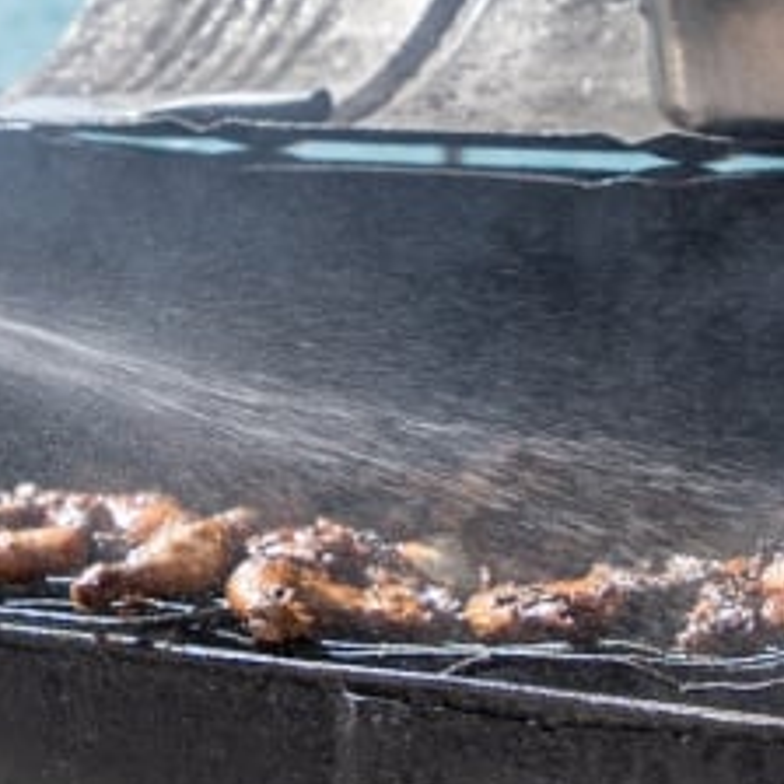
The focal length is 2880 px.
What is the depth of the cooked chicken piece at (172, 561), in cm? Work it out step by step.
Endpoints: (82, 570), (242, 555)
Real size ~ 16.7 cm
Size in pixels = sqrt((242 - 82)**2 + (570 - 555)**2) = 161 px
Depth = focal length * real size / size in pixels = 2880 * 16.7 / 161 = 298.7 cm
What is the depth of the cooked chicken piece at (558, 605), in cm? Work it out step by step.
Endpoints: (460, 618), (634, 593)
Real size ~ 17.4 cm
Size in pixels = sqrt((634 - 460)**2 + (618 - 593)**2) = 176 px
Depth = focal length * real size / size in pixels = 2880 * 17.4 / 176 = 284.7 cm
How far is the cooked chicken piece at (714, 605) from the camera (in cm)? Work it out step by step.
Endpoints: (719, 563), (719, 652)
Real size ~ 8.8 cm
Size in pixels = 652 - 563 = 89 px
Depth = focal length * real size / size in pixels = 2880 * 8.8 / 89 = 284.8 cm
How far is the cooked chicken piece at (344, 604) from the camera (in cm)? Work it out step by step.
Endpoints: (225, 598), (440, 598)
Real size ~ 21.3 cm
Size in pixels = 440 - 225 = 215 px
Depth = focal length * real size / size in pixels = 2880 * 21.3 / 215 = 285.3 cm
